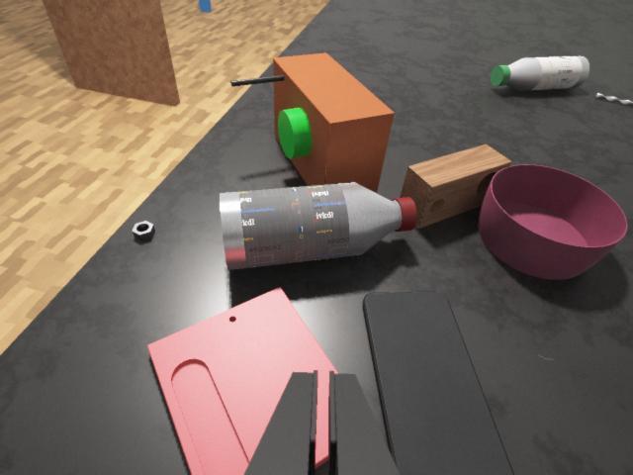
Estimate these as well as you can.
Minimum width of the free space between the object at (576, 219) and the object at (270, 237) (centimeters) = 7.3
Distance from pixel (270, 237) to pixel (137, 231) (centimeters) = 13.9
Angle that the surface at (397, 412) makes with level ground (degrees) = 0
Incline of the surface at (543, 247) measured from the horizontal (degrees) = 88
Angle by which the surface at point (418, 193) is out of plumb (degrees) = 0
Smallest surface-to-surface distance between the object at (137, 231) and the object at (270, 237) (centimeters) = 6.6
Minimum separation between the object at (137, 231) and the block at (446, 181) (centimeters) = 23.8
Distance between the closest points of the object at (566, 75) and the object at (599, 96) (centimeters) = 2.7
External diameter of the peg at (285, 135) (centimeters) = 4.7
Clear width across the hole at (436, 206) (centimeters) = 1.8
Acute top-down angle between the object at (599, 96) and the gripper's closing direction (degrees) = 25
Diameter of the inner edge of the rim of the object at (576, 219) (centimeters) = 11.2
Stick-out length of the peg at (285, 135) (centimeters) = 1.8
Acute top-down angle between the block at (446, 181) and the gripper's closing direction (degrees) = 30
